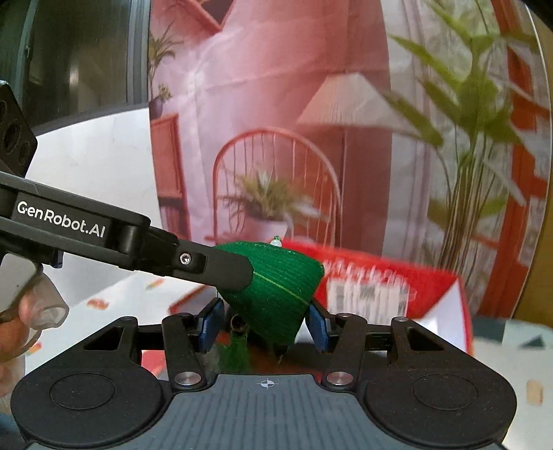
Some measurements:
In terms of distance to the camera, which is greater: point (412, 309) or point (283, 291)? Point (412, 309)
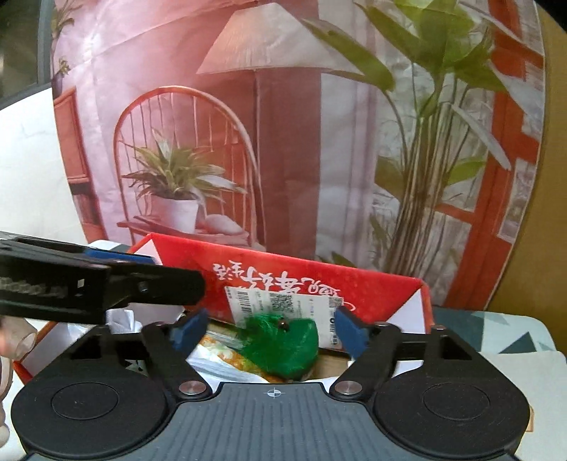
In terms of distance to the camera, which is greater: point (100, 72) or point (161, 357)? Point (100, 72)
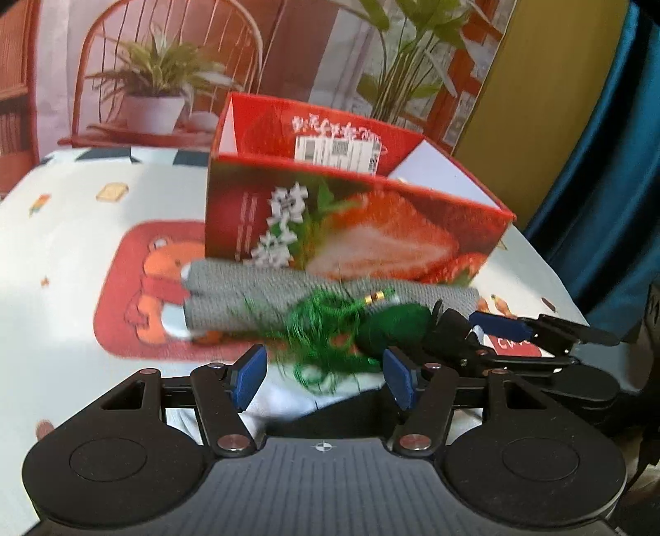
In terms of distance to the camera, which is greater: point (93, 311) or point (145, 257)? Point (145, 257)
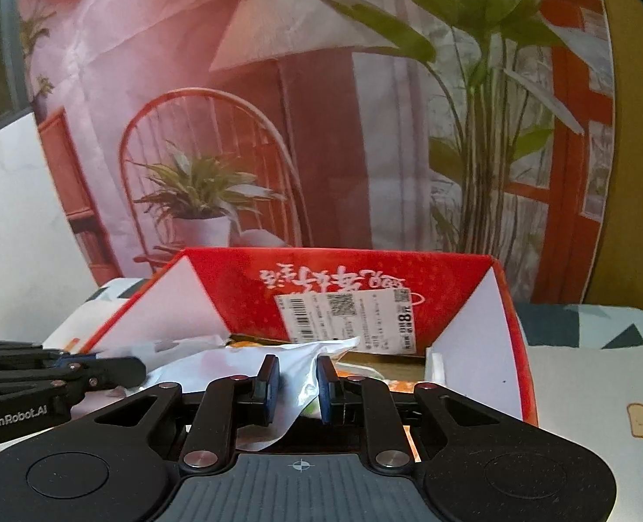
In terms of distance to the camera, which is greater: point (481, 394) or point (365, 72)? Point (365, 72)
